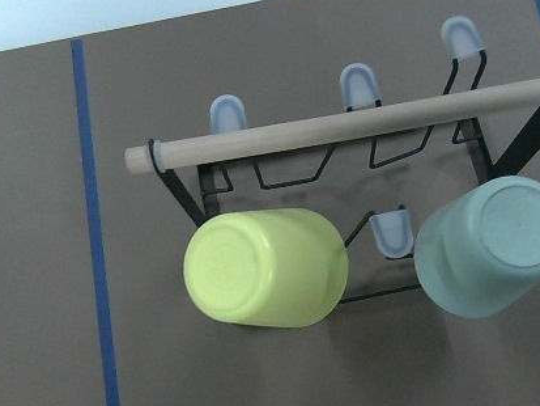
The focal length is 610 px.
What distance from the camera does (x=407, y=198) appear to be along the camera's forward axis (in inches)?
19.15

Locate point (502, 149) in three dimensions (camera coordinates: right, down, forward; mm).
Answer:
(189, -43, 490)

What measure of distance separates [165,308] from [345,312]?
141mm

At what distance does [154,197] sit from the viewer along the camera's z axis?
0.50 meters

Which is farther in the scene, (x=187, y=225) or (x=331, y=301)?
(x=187, y=225)

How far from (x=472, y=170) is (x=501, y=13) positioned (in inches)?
5.70

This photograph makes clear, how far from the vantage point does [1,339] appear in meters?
0.48

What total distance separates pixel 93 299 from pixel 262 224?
220 mm

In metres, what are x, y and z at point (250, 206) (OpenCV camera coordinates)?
(-0.016, 0.003, 0.496)

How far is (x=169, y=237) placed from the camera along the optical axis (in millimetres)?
492

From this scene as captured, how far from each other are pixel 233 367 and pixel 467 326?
0.596 ft

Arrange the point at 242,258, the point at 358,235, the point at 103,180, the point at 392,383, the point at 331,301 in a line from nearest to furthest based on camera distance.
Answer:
the point at 242,258 < the point at 331,301 < the point at 392,383 < the point at 358,235 < the point at 103,180

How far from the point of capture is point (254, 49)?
0.54 m

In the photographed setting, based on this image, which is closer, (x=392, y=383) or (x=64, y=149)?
(x=392, y=383)

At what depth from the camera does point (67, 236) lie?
50.1 centimetres

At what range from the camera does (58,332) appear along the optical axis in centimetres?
47.9

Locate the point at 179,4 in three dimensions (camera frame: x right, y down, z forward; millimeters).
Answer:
(-96, -212, 674)

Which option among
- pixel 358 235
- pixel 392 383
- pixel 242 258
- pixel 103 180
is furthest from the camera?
pixel 103 180

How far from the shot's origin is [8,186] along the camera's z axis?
51.8 cm

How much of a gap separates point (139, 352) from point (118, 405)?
0.04 meters

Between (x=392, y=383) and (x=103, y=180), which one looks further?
(x=103, y=180)

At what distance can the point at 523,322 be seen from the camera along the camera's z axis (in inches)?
17.69
